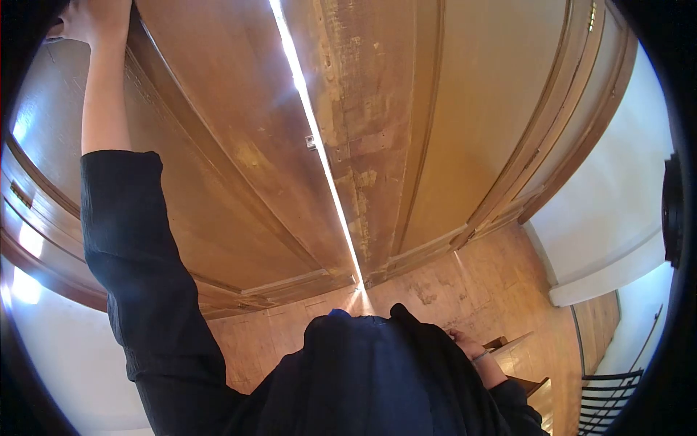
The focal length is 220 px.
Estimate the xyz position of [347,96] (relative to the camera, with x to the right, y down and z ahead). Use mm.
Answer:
(9, -129, 227)

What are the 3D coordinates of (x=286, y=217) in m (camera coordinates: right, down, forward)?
(-0.119, 0.012, 0.490)

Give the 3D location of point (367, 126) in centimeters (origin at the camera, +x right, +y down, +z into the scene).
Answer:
(3.6, -11.1, 27.3)

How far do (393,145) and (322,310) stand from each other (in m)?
1.250

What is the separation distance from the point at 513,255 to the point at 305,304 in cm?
154.3

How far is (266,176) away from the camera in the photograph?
1.151 ft

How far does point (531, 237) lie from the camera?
1231 mm

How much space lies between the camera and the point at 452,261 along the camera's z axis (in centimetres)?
136.8

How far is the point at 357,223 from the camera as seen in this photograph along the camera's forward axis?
0.504 metres

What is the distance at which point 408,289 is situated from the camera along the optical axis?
52.30 inches

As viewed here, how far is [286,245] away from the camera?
605 mm

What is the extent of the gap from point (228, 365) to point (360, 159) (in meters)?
1.642

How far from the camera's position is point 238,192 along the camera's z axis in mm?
377

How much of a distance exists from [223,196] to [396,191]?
335 millimetres

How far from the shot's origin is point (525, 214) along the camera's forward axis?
3.972 ft

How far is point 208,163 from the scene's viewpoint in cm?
29.8
